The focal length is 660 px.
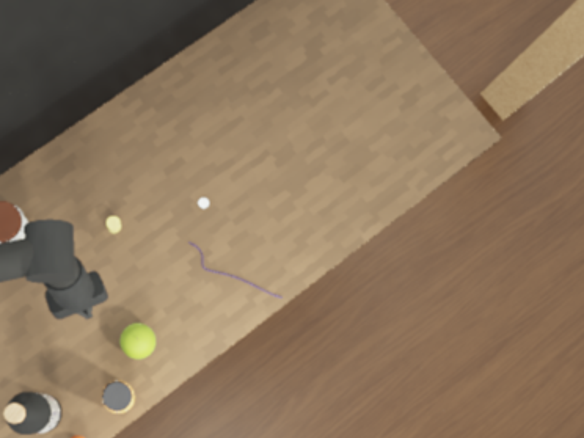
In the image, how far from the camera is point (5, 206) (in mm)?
1229

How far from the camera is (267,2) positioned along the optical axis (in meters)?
1.597

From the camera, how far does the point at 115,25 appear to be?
1403mm

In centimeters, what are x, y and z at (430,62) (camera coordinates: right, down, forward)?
(30.2, -34.6, 163.8)

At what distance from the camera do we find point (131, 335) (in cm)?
125.2

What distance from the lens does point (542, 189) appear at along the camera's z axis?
256.2 centimetres

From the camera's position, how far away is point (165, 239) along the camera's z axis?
1.387 m

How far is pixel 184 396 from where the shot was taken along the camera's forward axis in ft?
6.819

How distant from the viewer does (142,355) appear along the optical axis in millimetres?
1259

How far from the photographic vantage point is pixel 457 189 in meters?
2.494
